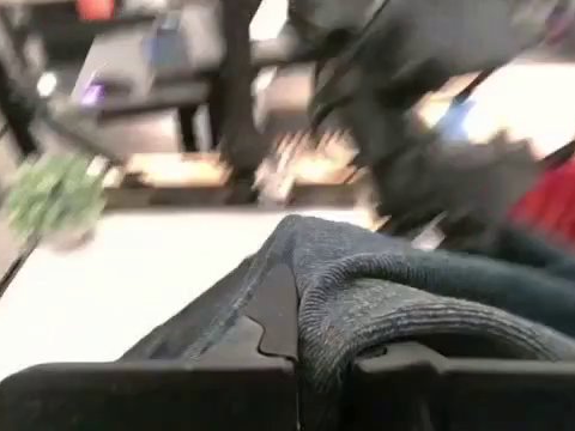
Is the point at (123,292) nearer the camera than the point at (89,354), or is it the reverse? The point at (89,354), I think.
Report the depth value at the point at (115,216). The point at (115,216) sits about 709 mm away.
By how much does the camera's distance to the point at (50,147) exceed its distance to the point at (13,368)? Looks like 176 mm.
farther from camera: the point at (67,268) or the point at (399,328)? The point at (67,268) is the farther one.
Not the pixel distance, the real one: how far is the point at (123,292) from the point at (89,354)? Somewhere around 108 mm.
